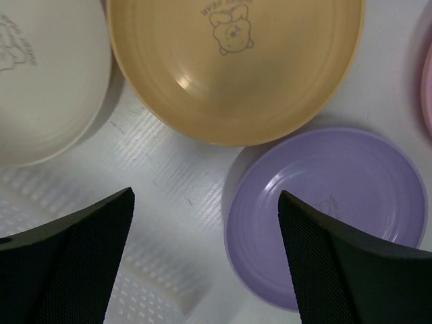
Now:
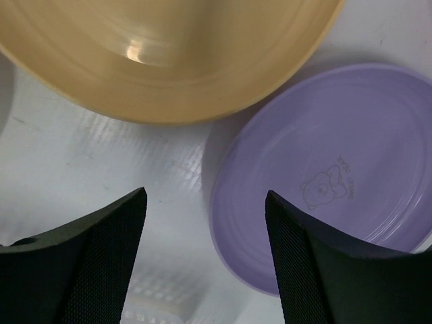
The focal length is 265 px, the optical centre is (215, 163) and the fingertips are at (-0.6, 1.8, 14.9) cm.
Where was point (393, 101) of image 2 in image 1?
[374, 160]
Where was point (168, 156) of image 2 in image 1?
[204, 168]
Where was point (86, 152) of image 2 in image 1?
[148, 154]
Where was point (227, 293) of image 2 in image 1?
[225, 297]
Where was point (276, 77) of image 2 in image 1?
[288, 126]
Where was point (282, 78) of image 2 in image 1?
[295, 126]
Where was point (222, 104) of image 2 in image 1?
[248, 138]
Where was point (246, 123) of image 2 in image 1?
[262, 156]
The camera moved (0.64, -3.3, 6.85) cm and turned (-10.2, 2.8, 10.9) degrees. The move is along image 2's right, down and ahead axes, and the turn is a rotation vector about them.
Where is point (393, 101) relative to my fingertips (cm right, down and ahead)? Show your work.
Match in image 1: (374, 160)
Lens distortion: small
With the camera's turn undone = (374, 160) rotated by (10.2, -2.8, -10.9) degrees = (353, 84)
Disparity in x = 353 − 393 = -40 px
Pixels from centre = 353 − 215 = 138 px
Depth = (focal length × move right − pixels from centre × move ahead) ÷ disparity = (265 × 0.64 − 138 × 6.85) ÷ (-40) = (169.6 − 945.3) ÷ (-40) = -775.7 ÷ (-40) = 19.4 cm
Right of the camera ≈ 13.2 cm
Down from the camera ≈ -4.6 cm
Offset = (right, down, depth) − fingertips = (13.2, -4.6, 19.4) − (-0.6, 1.8, 14.9) = (13.8, -6.4, 4.5) cm
Would closing now pinch that exact spot? no
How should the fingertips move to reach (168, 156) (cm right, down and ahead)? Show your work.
Match in image 1: (204, 168)
Lens distortion: small
With the camera's turn undone = (204, 168) rotated by (10.2, -2.8, -10.9) degrees = (187, 124)
Disparity in y = 124 − 156 = -32 px
Pixels from centre = 124 − 163 = -39 px
Depth = (focal length × move down − pixels from centre × move ahead) ÷ disparity = (265 × (-3.3) − (-39) × 6.85) ÷ (-32) = (-874.5 − (-267.15)) ÷ (-32) = -607.35 ÷ (-32) = 19.0 cm
Right of the camera = (x − centre x) × depth ÷ focal length = (168 − 215) × 19.0 ÷ 265 = -3.4 cm
Down from the camera = (y − centre y) × depth ÷ focal length = (156 − 163) × 19.0 ÷ 265 = -0.5 cm
Offset = (right, down, depth) − fingertips = (-3.4, -0.5, 19.0) − (-0.6, 1.8, 14.9) = (-2.8, -2.3, 4.1) cm
Would closing now pinch that exact spot? no
